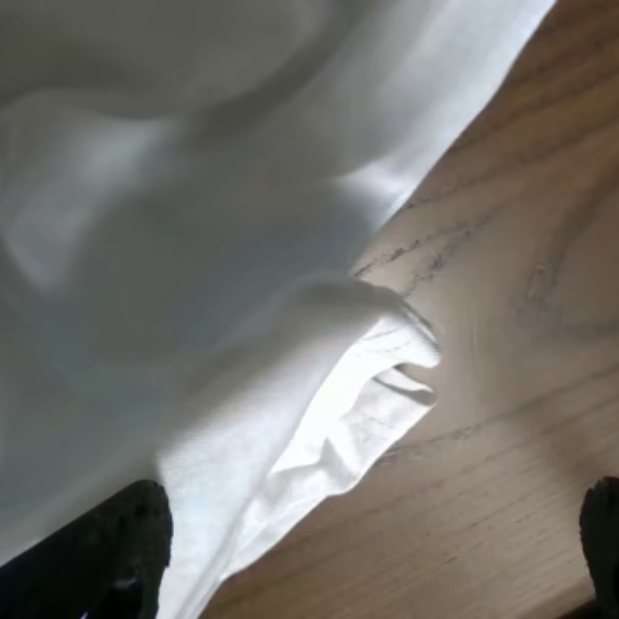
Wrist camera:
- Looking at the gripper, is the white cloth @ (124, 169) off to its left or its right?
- Left.
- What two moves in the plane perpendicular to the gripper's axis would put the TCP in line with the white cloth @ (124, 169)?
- 0.058 m to the left, 0.045 m up.
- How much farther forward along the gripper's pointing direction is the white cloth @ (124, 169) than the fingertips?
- 0.058 m.
